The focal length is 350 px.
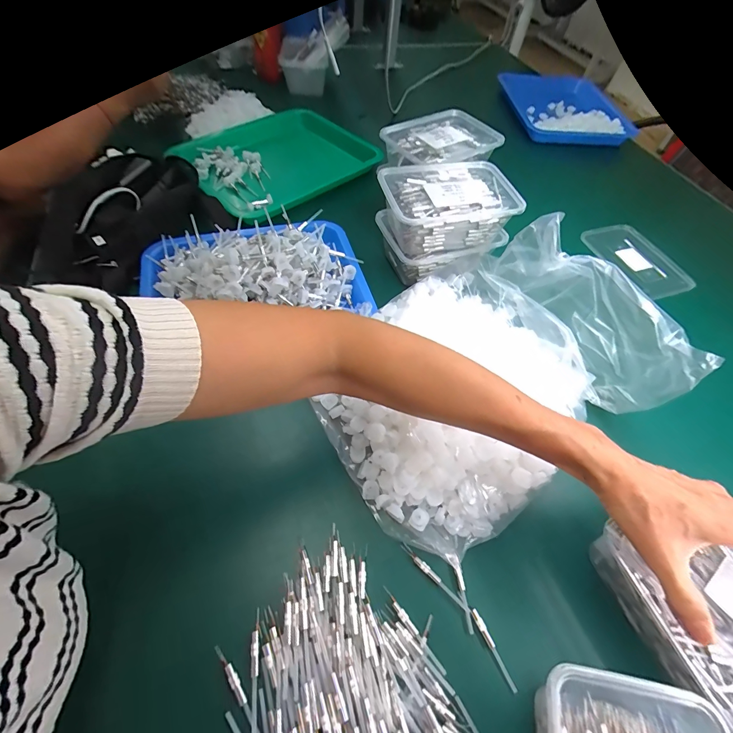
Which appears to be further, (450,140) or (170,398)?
(450,140)

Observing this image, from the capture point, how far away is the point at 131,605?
0.995 feet

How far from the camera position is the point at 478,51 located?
1117 mm

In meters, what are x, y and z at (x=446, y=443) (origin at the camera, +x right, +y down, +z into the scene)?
(0.076, 0.073, 0.331)

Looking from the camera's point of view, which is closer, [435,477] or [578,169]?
[435,477]

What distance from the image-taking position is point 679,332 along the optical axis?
14.41 inches

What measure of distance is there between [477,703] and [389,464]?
0.20 m

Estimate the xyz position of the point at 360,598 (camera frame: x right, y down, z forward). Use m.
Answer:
(-0.005, 0.197, 0.297)

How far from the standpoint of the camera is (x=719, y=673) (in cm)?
25.0

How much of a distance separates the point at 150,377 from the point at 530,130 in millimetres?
1003

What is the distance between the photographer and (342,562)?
31.6 cm

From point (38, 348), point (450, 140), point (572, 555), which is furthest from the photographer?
point (450, 140)

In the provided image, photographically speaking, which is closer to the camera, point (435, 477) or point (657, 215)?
point (435, 477)

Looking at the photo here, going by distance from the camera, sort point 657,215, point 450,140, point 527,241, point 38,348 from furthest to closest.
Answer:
point 657,215, point 450,140, point 527,241, point 38,348

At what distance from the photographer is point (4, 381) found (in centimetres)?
13.8

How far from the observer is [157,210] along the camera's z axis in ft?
1.76

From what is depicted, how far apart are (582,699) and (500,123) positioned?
114.7 cm

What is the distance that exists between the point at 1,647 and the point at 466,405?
29.9 cm

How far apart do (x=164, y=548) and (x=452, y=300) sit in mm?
443

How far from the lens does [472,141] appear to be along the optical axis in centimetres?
55.2

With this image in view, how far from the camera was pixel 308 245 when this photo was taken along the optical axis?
473mm

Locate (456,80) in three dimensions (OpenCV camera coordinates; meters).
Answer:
(0.278, -0.885, 1.081)

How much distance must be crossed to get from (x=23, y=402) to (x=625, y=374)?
51.3cm
